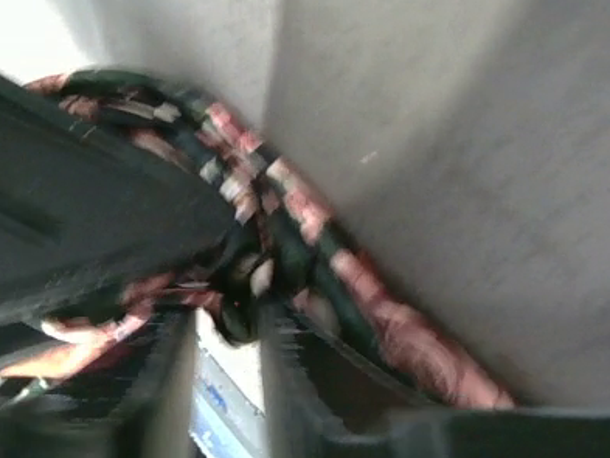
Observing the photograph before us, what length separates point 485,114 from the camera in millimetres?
68

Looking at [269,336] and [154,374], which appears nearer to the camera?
[154,374]

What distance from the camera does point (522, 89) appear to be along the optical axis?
0.205ft

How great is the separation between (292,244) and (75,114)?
5.1 cm

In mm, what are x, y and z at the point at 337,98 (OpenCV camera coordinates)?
(5, -19, 88)

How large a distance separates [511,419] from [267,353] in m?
0.085

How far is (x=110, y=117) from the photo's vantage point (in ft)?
0.394

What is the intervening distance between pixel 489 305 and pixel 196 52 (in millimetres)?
68

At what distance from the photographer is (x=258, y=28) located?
0.092m

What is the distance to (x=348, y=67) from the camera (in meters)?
0.081

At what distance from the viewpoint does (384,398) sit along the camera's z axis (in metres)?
0.080

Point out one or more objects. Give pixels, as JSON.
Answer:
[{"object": "tie", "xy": [368, 292]}]

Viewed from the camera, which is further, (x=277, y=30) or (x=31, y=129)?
(x=31, y=129)

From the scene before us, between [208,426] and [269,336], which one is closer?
[269,336]

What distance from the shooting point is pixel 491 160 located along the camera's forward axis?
0.237 feet

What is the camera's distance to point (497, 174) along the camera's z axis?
0.073 meters

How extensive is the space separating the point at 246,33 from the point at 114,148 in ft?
0.122

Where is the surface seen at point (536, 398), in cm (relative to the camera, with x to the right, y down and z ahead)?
(3.5, 2.6, 9.8)
